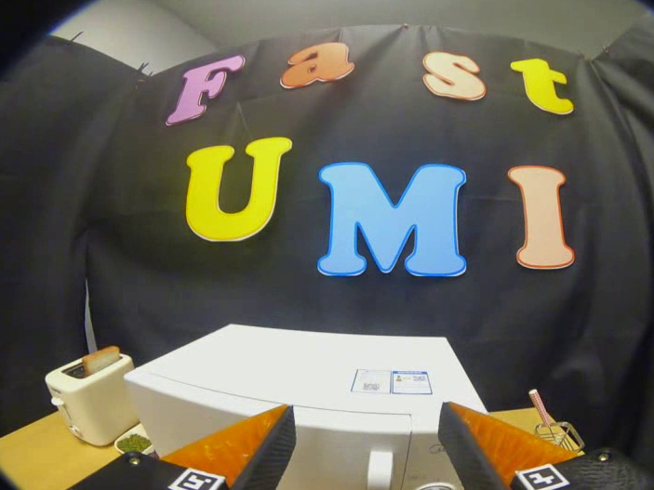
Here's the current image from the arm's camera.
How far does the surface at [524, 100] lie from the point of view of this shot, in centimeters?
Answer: The surface at [524, 100] sits about 64.7 centimeters away.
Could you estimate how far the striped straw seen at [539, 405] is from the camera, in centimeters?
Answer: It's 30.3 centimeters away.
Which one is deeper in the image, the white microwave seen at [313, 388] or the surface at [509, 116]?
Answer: The surface at [509, 116] is farther.
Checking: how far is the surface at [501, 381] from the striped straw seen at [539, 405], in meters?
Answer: My estimate is 0.289 meters.
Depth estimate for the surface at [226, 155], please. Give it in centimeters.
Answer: 80.7 centimeters or so.
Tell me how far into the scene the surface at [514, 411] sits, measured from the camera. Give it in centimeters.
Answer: 49.2 centimeters.
